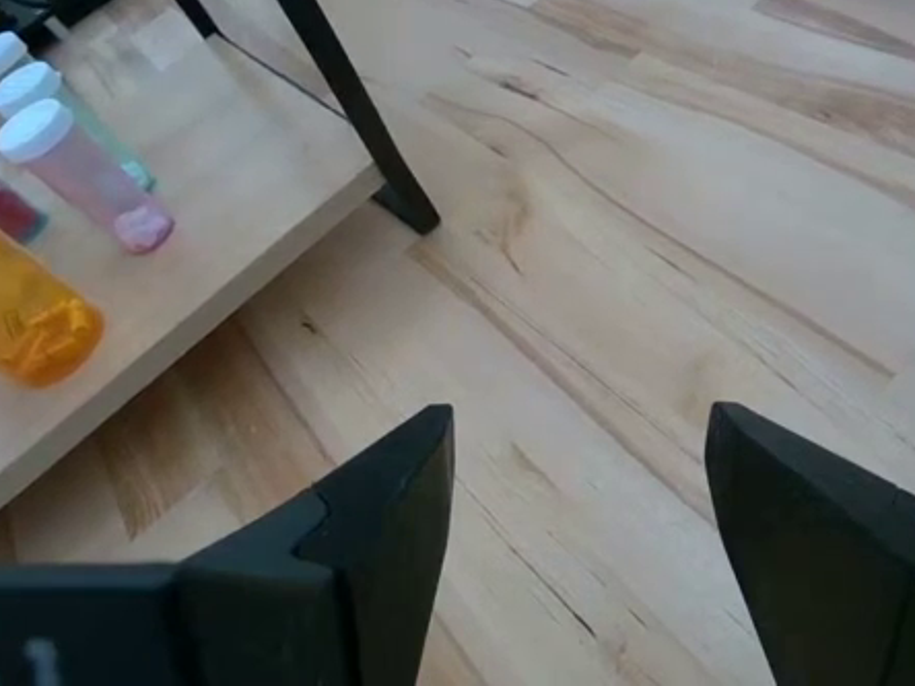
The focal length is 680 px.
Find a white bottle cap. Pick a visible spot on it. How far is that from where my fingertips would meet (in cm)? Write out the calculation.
Where the fingertips would meet: pixel (580, 432), depth ~ 10.9 cm
White bottle cap: pixel (34, 130), depth ~ 23.5 cm
Forward = object depth - fingertip depth = 23.5 - 10.9 = 12.6 cm
Right of the fingertips ~ -18.1 cm
Down from the fingertips ~ -8.5 cm
Straight-line distance = sqrt(forward**2 + right**2 + down**2) = sqrt(12.6**2 + (-18.1)**2 + (-8.5)**2) = 23.6 cm
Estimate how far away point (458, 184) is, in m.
0.309
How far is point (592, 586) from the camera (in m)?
0.193
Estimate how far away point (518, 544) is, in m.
0.206
